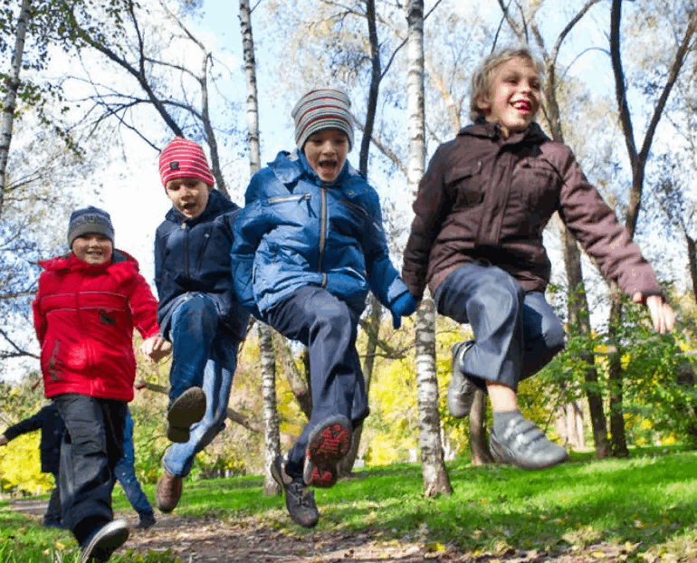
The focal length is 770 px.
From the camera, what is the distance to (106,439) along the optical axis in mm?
4453

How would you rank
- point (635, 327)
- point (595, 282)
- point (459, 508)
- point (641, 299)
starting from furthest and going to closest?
point (595, 282) > point (635, 327) > point (459, 508) > point (641, 299)

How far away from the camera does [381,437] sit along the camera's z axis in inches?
2232

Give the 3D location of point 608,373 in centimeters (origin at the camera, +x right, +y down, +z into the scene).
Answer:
(546, 193, 1609)

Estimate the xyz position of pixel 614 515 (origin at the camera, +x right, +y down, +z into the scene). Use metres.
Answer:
(2.63, 2.32, 7.60)

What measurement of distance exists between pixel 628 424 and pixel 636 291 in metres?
24.4

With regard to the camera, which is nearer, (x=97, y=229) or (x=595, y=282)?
(x=97, y=229)

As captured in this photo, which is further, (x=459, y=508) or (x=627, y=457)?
(x=627, y=457)

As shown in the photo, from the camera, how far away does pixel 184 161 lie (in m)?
4.36

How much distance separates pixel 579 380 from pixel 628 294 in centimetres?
1370

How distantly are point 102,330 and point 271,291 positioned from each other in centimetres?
143

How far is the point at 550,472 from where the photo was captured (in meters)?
13.3

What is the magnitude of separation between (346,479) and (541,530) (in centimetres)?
1164

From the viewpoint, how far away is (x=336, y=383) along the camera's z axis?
3.44m

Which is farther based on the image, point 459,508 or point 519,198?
point 459,508

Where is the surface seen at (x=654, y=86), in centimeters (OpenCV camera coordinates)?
(680, -433, 1703)

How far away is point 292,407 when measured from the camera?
38562mm

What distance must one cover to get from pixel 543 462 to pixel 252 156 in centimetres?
1091

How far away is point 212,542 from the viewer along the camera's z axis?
8.98 meters

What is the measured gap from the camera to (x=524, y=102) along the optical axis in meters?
3.19

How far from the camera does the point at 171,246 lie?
4383mm

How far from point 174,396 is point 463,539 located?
407cm

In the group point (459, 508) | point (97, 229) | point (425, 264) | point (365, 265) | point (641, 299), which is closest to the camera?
point (641, 299)
